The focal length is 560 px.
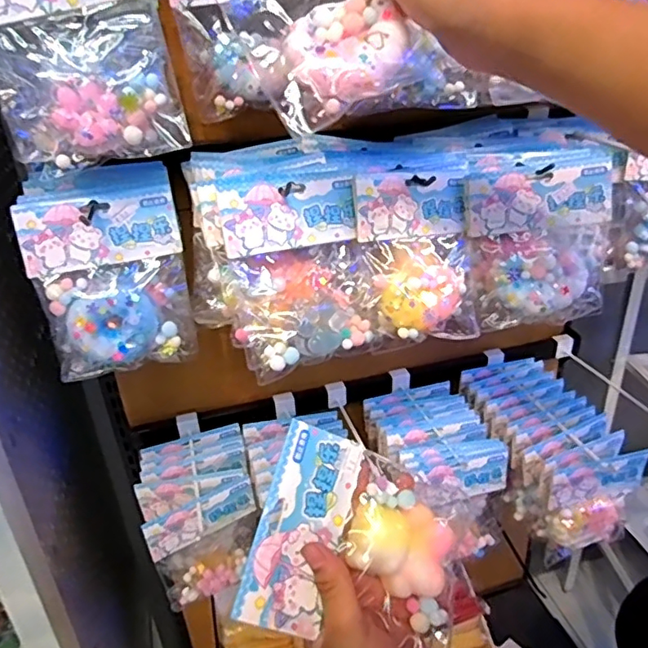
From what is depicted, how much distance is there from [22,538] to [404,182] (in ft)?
1.478

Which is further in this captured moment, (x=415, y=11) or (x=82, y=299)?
(x=82, y=299)

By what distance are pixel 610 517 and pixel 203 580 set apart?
0.492 m

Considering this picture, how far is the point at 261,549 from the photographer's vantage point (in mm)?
361

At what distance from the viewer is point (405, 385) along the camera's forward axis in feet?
2.586

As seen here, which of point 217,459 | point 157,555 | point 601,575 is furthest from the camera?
point 601,575

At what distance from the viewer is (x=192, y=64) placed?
0.523 metres

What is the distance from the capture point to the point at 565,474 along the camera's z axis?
2.096ft

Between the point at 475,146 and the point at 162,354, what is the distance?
0.381 metres

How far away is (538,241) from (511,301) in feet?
0.206

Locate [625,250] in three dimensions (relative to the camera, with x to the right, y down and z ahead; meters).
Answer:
(0.353, -0.085, 0.655)

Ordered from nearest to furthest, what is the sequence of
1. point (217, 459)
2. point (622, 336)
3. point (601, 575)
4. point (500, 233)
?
1. point (500, 233)
2. point (217, 459)
3. point (622, 336)
4. point (601, 575)

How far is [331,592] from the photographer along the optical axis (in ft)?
1.152

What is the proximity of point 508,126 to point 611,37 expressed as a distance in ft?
1.030

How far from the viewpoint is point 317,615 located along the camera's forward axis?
1.190 ft

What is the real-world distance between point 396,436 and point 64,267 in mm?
432

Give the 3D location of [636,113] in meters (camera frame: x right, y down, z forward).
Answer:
(0.184, -0.124, 0.330)

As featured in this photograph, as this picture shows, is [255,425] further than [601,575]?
No

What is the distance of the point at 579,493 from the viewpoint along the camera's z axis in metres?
0.656

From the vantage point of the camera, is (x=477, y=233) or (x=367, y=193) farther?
(x=477, y=233)

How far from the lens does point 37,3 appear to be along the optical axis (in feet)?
1.237

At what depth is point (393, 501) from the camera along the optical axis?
402 millimetres

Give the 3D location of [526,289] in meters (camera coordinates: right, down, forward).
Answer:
(0.196, -0.033, 0.541)
